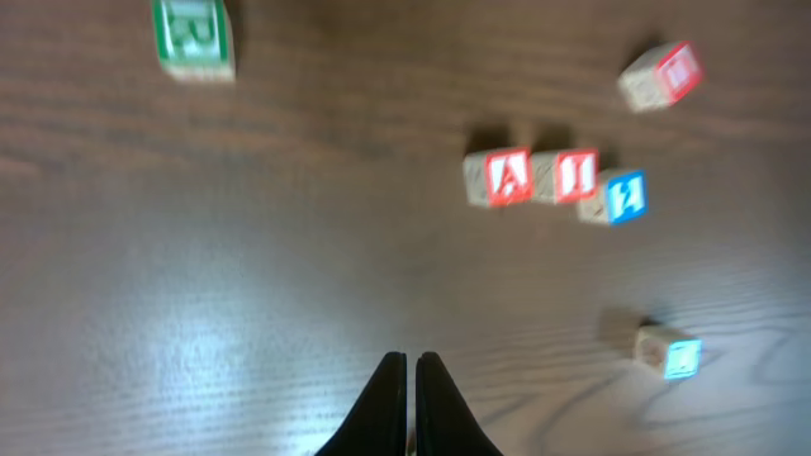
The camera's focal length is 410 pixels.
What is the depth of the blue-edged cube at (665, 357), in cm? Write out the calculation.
Real size ~ 4.0 cm
Edge pixels: (661, 377), (673, 328)
Size in the image = sqrt((673 - 661)**2 + (377 - 328)**2) = 50 px
Distance from the camera = focal length * real size / size in the image = 410 * 4.0 / 50 = 32.8 cm
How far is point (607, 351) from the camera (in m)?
0.324
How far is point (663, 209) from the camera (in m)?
0.319
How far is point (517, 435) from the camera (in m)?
0.310
